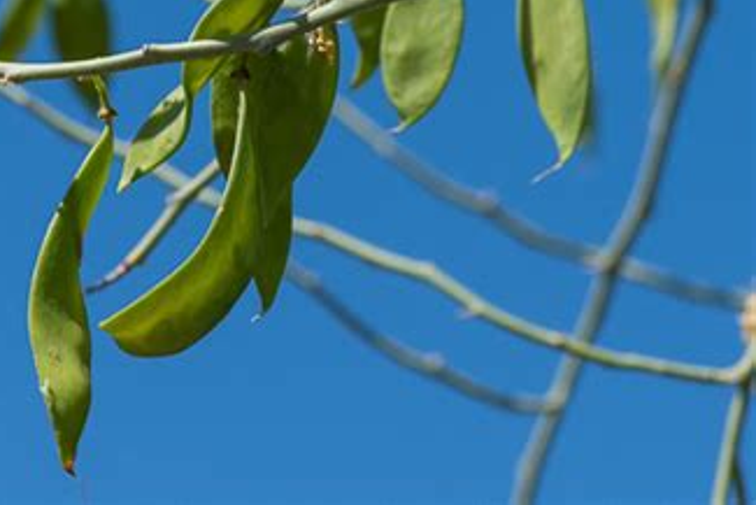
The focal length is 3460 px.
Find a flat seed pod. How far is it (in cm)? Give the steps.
Location: (66, 303)
Opposite edges: (61, 461), (108, 126)
Span in the image = √((108 − 61)² + (461 − 126)²) = 338 px
Actual span ≈ 6.5 cm
Depth = focal length × actual span ÷ span in the image = 3460 × 6.5 ÷ 338 = 66.5 cm
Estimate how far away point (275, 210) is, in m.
0.677
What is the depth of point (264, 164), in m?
0.671
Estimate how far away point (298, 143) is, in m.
0.674
